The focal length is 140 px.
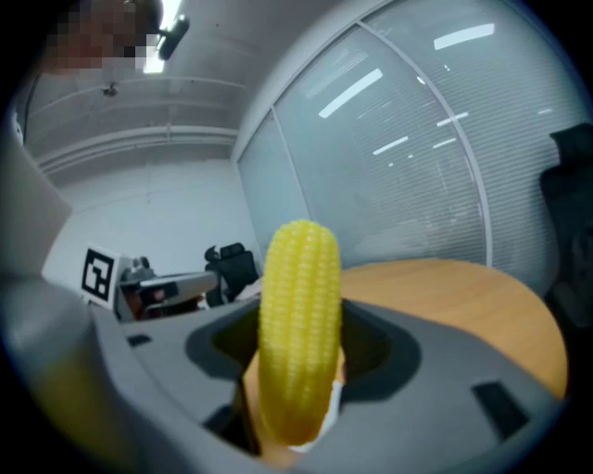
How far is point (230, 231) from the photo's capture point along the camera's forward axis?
77.83 inches

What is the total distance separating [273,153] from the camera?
1311 millimetres

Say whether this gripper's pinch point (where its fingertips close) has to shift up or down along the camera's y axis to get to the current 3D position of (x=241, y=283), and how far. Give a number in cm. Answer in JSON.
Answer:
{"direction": "down", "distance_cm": 65.1}

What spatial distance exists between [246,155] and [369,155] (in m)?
1.679

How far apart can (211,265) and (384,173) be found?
1.836 m

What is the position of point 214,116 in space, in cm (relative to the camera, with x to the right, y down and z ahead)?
(-153.0, -212.8, 185.3)

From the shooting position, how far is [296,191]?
3.942 ft

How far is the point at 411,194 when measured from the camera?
59.4cm

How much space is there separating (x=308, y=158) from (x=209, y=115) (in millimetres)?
2399

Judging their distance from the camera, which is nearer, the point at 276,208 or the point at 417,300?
the point at 417,300

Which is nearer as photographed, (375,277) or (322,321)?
(322,321)

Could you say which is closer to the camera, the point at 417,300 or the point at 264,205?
the point at 417,300

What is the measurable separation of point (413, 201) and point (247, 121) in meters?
2.066

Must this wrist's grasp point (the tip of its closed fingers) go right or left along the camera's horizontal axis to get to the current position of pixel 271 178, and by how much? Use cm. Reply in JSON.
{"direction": "left", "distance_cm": 28.1}

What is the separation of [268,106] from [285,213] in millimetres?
1204

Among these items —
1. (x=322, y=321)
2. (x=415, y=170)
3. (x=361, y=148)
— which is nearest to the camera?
(x=322, y=321)

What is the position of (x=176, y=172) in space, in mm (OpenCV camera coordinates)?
(-1847, -917, 1608)

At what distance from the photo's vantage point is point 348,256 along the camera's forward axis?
0.968 meters

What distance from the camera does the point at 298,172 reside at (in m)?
1.123

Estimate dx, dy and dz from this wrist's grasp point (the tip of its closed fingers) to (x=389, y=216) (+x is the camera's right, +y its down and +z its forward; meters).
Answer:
(0.522, -0.150, 0.601)

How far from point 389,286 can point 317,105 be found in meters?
1.250

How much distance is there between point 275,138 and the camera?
48.74 inches

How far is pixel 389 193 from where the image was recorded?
67.6 cm

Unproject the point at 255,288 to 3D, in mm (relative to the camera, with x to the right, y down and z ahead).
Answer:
(-558, 709, 1677)

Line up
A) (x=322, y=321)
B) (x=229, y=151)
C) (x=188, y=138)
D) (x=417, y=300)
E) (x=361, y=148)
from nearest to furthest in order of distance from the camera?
(x=322, y=321)
(x=417, y=300)
(x=361, y=148)
(x=188, y=138)
(x=229, y=151)

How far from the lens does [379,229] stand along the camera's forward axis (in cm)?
76.7

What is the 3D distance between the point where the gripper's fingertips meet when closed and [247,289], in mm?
1862
